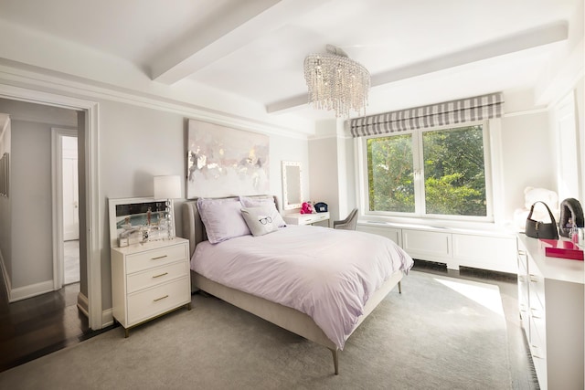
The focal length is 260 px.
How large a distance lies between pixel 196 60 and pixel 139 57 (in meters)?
0.68

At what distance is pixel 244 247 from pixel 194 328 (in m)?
0.85

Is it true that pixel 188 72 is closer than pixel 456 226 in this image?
Yes

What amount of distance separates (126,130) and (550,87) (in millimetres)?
4316

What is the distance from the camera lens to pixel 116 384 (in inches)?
68.5

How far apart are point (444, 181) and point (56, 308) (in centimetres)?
538

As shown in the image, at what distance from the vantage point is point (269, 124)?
13.7 feet

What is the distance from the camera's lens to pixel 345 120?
4926mm

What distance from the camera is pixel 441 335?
2.20 meters

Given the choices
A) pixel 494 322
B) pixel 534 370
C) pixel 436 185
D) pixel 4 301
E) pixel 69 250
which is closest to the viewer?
pixel 534 370

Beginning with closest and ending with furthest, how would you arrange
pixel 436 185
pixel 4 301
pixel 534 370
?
1. pixel 534 370
2. pixel 4 301
3. pixel 436 185

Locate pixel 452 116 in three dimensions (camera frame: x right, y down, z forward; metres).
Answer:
(2.36, -1.16, 3.83)

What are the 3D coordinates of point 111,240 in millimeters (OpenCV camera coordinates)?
(-1751, 443, 2521)

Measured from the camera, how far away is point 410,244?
4.12m

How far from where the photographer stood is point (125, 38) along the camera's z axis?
2.16 metres

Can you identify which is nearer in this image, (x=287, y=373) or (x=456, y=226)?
(x=287, y=373)

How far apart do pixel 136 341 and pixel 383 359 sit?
79.9 inches

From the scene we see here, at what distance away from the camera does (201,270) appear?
2.75 metres

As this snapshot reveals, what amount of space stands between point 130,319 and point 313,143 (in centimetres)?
400

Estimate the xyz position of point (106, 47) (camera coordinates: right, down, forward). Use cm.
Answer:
(-164, -130, 230)

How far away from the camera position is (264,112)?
13.2 feet

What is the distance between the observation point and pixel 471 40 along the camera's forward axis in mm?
2307

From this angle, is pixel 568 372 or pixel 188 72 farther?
pixel 188 72
